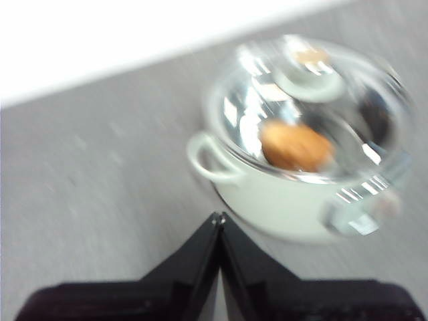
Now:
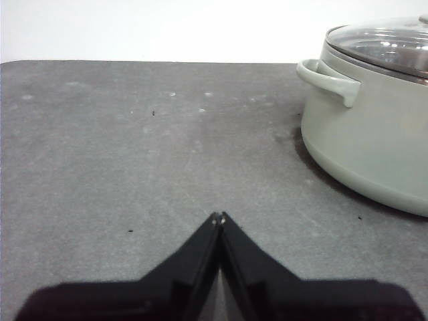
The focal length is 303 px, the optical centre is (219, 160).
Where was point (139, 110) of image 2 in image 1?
[57, 183]
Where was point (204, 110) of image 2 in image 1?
[120, 161]
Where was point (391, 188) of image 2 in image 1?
[285, 235]
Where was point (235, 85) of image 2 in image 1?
[141, 111]
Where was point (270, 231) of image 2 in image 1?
hidden
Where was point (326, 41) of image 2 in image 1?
[209, 120]
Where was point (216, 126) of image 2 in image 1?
[137, 180]
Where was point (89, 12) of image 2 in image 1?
out of view
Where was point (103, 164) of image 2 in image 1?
[49, 273]
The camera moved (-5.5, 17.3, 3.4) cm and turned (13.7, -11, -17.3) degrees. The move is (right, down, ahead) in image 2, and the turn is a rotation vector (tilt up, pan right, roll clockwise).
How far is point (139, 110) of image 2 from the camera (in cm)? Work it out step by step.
Match in image 1: (57, 183)
Lens distortion: small
Without the rotation = (57, 183) rotated by (-13.7, 11, 17.3) degrees = (112, 213)
Parallax in y = 213 - 110 = 103 px
Pixels from centre = 213 - 160 = 53 px
Depth = (focal length * move down - pixels from centre * move ahead) / parallax = (303 * 17.3 - 53 * 3.4) / 103 = (5241.9 - 180.2) / 103 = 5061.7 / 103 = 49.1 cm
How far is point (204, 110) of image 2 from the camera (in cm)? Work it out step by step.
Match in image 1: (120, 161)
Lens distortion: small
Without the rotation = (120, 161) rotated by (-13.7, 11, 17.3) degrees = (173, 212)
Parallax in y = 212 - 110 = 102 px
Pixels from centre = 212 - 160 = 52 px
Depth = (focal length * move down - pixels from centre * move ahead) / parallax = (303 * 17.3 - 52 * 3.4) / 102 = (5241.9 - 176.8) / 102 = 5065.1 / 102 = 49.7 cm
